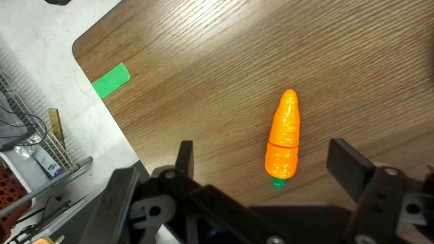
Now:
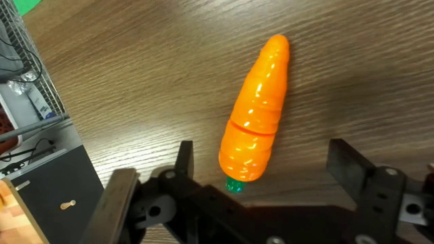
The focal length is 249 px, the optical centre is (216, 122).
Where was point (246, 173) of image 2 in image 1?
[285, 173]
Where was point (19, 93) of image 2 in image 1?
[27, 156]
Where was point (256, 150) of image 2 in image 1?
[289, 158]
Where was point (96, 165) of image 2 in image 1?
hidden
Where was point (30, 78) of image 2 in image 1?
[36, 140]
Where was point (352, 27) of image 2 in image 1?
[328, 78]
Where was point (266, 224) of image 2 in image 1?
on the gripper
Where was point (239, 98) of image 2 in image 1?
[272, 128]
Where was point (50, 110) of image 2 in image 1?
[58, 167]
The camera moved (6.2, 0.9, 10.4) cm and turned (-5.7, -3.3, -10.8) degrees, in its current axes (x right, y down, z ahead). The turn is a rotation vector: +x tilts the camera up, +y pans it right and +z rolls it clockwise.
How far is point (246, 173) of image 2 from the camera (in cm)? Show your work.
In image 1: (285, 173)
Lens distortion: small
With the camera's turn undone = (285, 173) rotated by (5.7, 3.3, 10.8) degrees = (291, 162)
Shift in x = 291 - 246 = 45 px
Pixels from centre = 291 - 216 = 75 px
Depth = (focal length * move right - pixels from centre * move ahead) / shift = (249 * 6.2 - 75 * 10.4) / 45 = (1543.8 - 780) / 45 = 763.8 / 45 = 17.0 cm
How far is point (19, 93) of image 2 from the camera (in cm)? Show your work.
In image 1: (27, 156)
Lens distortion: small
With the camera's turn undone = (27, 156) rotated by (5.7, 3.3, 10.8) degrees = (48, 97)
Shift in x = 48 - 19 = 29 px
Pixels from centre = 48 - 216 = -168 px
Depth = (focal length * move right - pixels from centre * move ahead) / shift = (249 * 6.2 - (-168) * 10.4) / 29 = (1543.8 - (-1747.2)) / 29 = 3291 / 29 = 113.5 cm
